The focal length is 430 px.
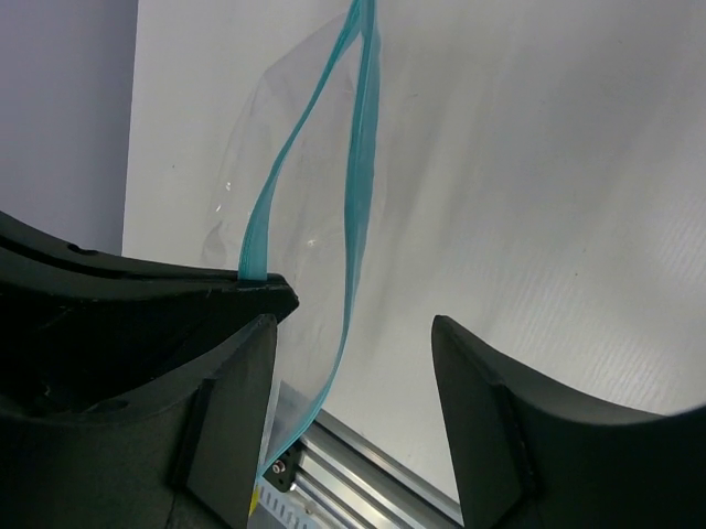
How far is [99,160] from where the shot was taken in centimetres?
56.9

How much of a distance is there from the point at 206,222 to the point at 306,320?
0.551 ft

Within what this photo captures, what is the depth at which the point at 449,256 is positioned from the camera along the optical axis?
32.7cm

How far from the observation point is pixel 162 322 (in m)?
0.15

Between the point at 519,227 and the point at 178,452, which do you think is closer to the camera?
the point at 178,452

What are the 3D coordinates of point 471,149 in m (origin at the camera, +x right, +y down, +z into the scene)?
(0.081, -0.085, 0.305)

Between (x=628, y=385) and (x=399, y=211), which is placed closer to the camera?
(x=628, y=385)

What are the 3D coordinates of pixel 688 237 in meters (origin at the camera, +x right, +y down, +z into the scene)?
(0.190, -0.018, 0.245)

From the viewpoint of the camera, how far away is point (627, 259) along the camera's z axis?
0.26m

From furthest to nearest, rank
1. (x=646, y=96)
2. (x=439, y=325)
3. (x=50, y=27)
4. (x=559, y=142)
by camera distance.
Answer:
(x=50, y=27), (x=559, y=142), (x=646, y=96), (x=439, y=325)

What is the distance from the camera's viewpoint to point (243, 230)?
44.8cm

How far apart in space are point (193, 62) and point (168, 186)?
144mm

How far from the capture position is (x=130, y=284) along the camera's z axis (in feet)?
0.48

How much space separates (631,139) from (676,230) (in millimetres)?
59

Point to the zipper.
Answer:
(359, 165)

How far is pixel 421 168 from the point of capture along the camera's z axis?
0.33 m

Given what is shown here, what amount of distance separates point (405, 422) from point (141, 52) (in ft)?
1.65

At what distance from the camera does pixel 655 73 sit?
24.1 centimetres
